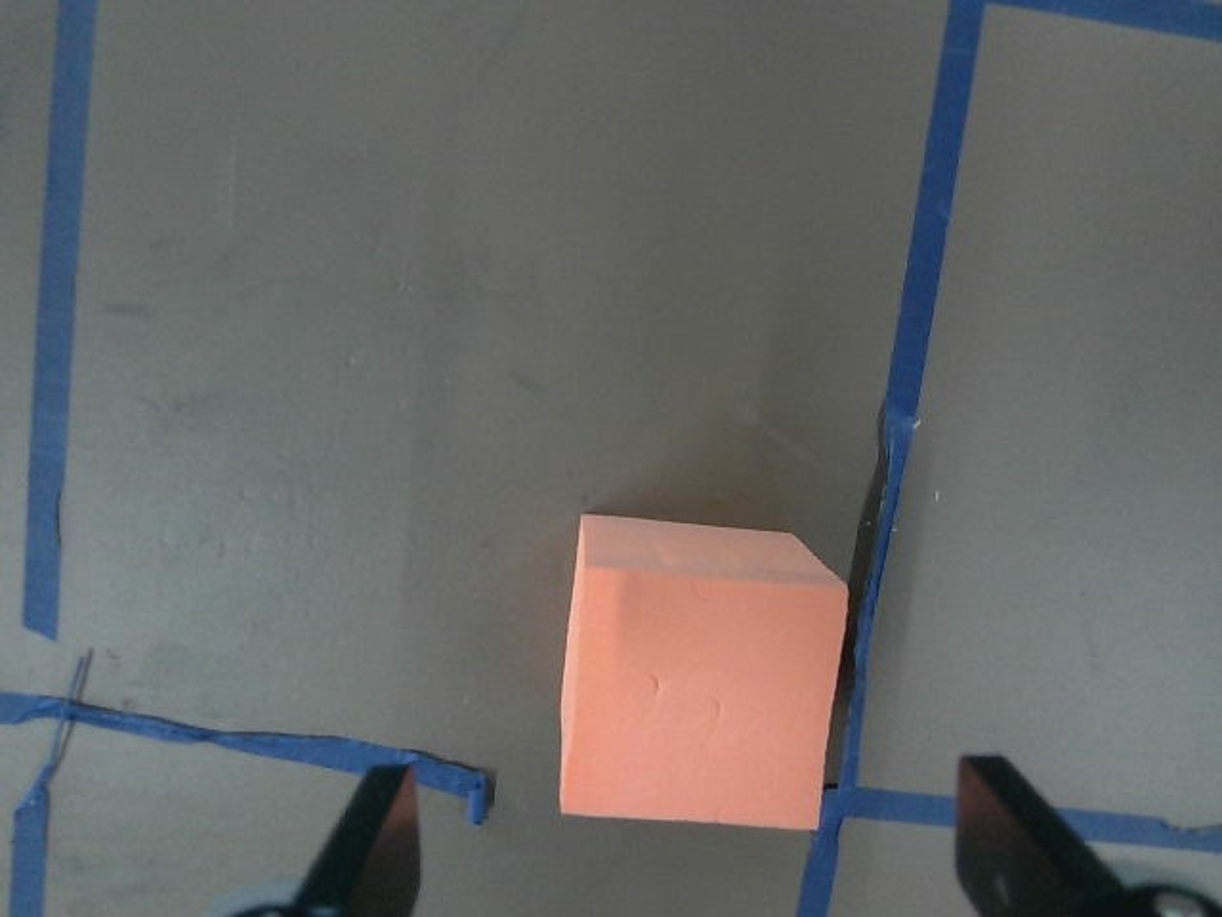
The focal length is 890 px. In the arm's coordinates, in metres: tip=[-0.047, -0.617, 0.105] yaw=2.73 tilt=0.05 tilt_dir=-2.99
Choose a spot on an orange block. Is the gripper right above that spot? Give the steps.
Orange block: pixel (707, 631)
Where the gripper would land: (661, 705)
Gap right in the picture ≈ 0.010 m
Gap up in the picture ≈ 0.016 m
Picture right, in the arm's axes = (cos(yaw), sin(yaw)) = (cos(2.73), sin(2.73)) = (-0.916, 0.400)
Picture up, in the arm's axes = (-sin(yaw), cos(yaw)) = (-0.400, -0.916)
Move = gap right * picture right + gap up * picture up = 0.010 * (-0.916, 0.400) + 0.016 * (-0.400, -0.916) = (-0.016, -0.011) m
New position = tip + move = (-0.047, -0.617) + (-0.016, -0.011) = (-0.063, -0.628) m
Distance to move = sqrt((-0.016)^2 + (-0.011)^2) = 0.019 m
Lined up (within 0.02 m)? 0.019 < 0.02, so yes
